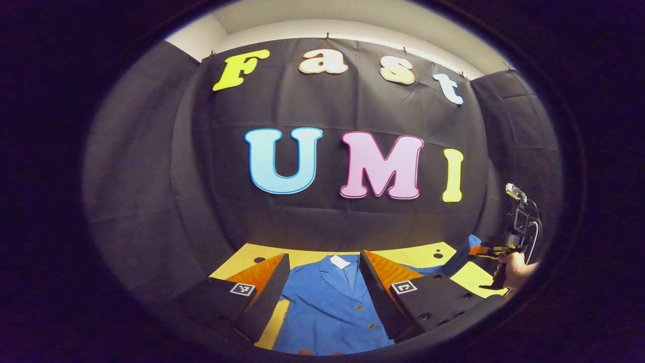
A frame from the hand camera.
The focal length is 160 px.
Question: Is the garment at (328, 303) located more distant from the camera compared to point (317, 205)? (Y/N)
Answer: N

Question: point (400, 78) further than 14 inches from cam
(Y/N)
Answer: Y

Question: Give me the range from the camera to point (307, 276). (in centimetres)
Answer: approximately 51.3 centimetres

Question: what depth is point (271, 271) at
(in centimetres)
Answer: approximately 10.3 centimetres

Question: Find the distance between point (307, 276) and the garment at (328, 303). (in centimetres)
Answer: approximately 15.8 centimetres

